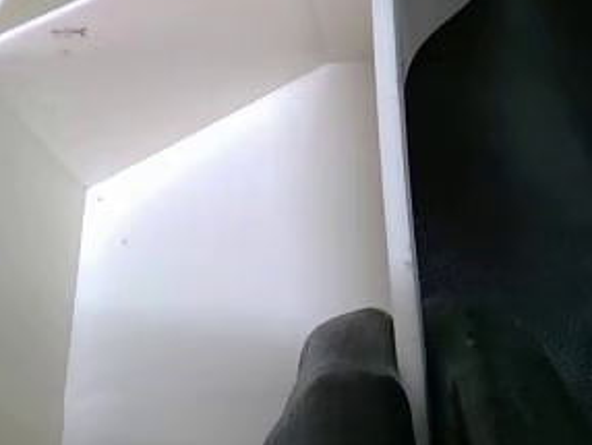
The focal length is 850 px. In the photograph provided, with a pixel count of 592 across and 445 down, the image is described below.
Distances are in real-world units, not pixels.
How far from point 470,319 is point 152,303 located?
0.07 m

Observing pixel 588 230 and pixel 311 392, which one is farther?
pixel 588 230

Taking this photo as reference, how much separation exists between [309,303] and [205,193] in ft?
0.10

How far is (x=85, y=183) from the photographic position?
15.2 centimetres

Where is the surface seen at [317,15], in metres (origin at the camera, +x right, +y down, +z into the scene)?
(0.004, -0.033, 0.136)

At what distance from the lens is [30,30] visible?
0.13 meters

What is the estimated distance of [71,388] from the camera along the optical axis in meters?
0.14

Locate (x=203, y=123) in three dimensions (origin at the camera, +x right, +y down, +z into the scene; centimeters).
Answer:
(-1.6, -1.7, 14.9)

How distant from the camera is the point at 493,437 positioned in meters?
0.06

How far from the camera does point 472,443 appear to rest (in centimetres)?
6.4

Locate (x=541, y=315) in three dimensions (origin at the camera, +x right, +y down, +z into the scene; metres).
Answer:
(0.035, 0.013, 0.117)

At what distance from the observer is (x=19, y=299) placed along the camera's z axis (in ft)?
0.42

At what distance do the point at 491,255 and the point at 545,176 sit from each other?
0.01 m

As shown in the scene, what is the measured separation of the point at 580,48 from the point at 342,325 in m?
0.08

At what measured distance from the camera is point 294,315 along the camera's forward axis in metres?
0.13

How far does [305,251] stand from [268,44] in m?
0.04

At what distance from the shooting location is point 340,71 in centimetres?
14.5

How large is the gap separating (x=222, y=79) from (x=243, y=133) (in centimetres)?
1.0

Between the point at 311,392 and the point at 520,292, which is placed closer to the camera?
the point at 311,392

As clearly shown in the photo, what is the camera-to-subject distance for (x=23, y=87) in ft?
0.44

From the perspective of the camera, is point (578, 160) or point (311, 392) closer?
point (311, 392)
